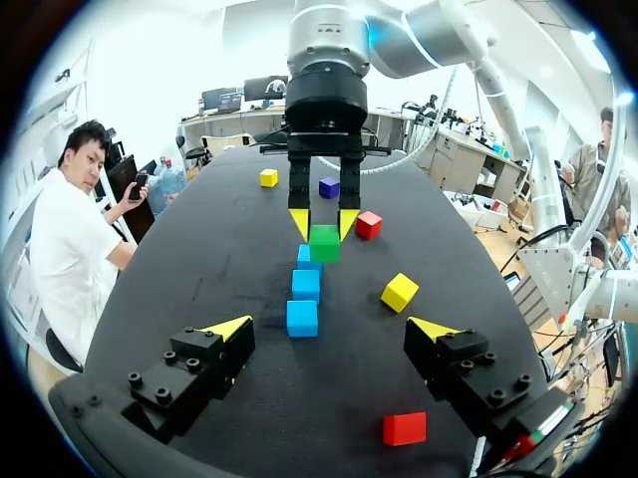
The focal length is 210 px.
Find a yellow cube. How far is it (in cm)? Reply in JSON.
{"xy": [397, 294], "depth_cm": 22.6}
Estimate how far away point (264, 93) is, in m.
2.199
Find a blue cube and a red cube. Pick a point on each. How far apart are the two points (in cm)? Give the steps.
Blue cube: pixel (302, 323), depth ≈ 19.4 cm
Red cube: pixel (369, 223), depth ≈ 31.8 cm
Gap across the image ≈ 14.0 cm
Depth gap = 31.8 - 19.4 = 12.4 cm
Distance = sqrt(gap across the image^2 + depth gap^2) = sqrt(14.0^2 + 12.4^2) = 18.7 cm
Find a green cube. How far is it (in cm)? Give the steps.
Location: (324, 236)
Opposite edges: (324, 225), (324, 262)
Size in pixels = 262 - 225 = 37 px
Actual size ≈ 4.0 cm
Depth = focal length * actual size / size in pixels = 210 * 4.0 / 37 = 22.7 cm
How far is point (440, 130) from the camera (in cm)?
171.5
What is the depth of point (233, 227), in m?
0.337
